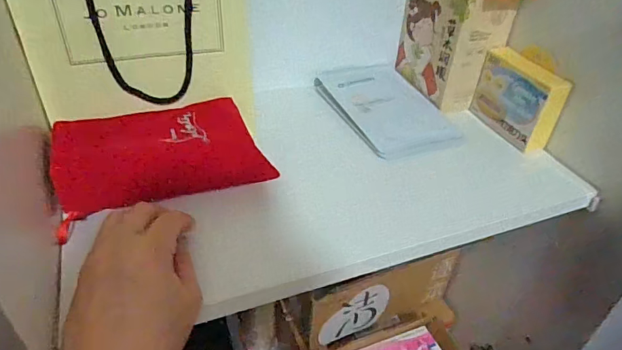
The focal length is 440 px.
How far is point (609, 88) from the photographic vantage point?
15.27 inches

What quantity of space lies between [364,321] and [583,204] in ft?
1.070

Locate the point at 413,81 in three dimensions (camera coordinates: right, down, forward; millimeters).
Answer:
(126, -115, 542)

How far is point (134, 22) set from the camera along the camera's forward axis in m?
0.359

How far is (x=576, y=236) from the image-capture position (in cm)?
45.7

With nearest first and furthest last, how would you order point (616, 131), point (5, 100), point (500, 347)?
point (5, 100)
point (616, 131)
point (500, 347)

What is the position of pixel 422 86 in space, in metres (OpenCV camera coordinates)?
(0.133, -0.106, 0.529)

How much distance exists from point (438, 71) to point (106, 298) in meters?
0.401

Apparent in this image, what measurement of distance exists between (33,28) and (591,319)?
0.571m

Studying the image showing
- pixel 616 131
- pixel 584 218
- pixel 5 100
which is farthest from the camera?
pixel 584 218

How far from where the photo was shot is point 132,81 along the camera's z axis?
1.248 ft

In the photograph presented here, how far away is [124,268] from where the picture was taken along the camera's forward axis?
0.259m

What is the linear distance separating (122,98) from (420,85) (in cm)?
32.9

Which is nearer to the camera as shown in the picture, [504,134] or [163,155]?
[163,155]

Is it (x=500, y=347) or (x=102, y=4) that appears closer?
(x=102, y=4)

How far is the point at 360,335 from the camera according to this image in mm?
628

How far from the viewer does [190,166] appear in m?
0.360

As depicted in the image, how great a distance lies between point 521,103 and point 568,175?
8.6 cm

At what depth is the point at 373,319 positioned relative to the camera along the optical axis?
0.626m

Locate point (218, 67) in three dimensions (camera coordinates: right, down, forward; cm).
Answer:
(-8.3, -9.6, 40.3)

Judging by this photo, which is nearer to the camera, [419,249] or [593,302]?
[419,249]

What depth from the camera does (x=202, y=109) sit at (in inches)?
15.76

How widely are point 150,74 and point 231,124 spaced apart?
0.079m
